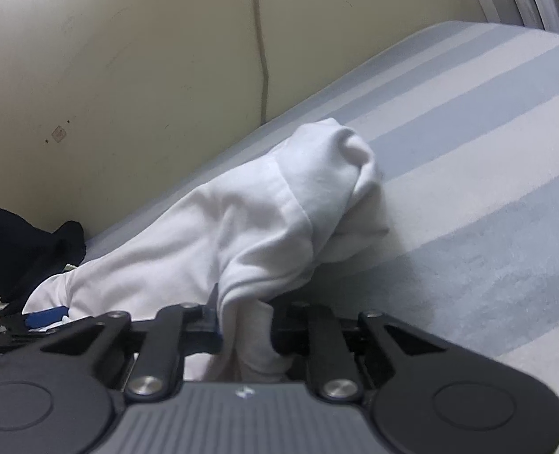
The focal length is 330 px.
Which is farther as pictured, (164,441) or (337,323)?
(337,323)

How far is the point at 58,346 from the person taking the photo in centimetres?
6.7

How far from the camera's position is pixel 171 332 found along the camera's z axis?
0.08 m

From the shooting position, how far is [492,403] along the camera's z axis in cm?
4.7

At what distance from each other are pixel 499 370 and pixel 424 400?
22 mm

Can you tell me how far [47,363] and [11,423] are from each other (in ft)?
0.07

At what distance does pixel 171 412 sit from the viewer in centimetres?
5.0

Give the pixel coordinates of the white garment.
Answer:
(252, 229)

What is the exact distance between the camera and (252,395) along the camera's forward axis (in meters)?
0.06

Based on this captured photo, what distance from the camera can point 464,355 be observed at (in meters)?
0.06

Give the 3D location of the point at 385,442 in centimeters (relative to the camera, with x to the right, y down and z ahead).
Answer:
(1.9, 3.6, 4.4)

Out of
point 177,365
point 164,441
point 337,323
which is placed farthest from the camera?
point 337,323

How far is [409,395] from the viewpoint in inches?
2.14

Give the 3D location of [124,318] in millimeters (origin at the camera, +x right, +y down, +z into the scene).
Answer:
(-44, 26, 85)

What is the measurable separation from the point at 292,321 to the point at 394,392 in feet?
0.16

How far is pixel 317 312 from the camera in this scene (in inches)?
3.99

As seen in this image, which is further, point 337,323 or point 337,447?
point 337,323

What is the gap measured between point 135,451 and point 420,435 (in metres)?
0.05
